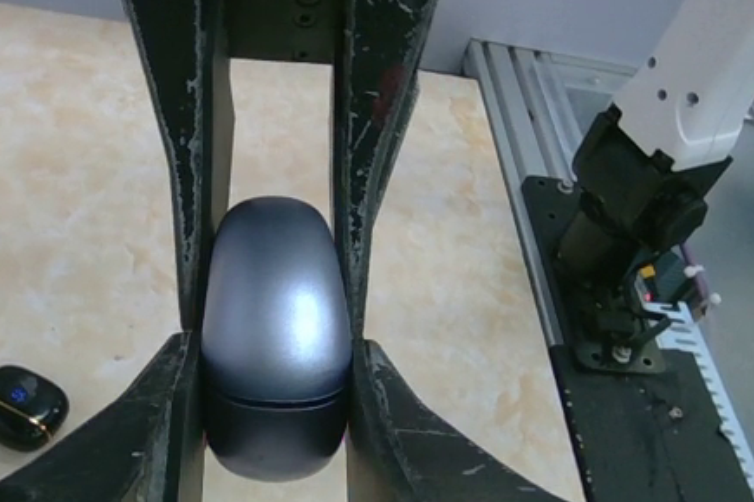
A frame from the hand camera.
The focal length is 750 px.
the charging case at (276, 333) est. width (mm): 27
true length of the charging case at (276, 333) (mm): 53
the charging case at (276, 333) observed depth (mm): 125
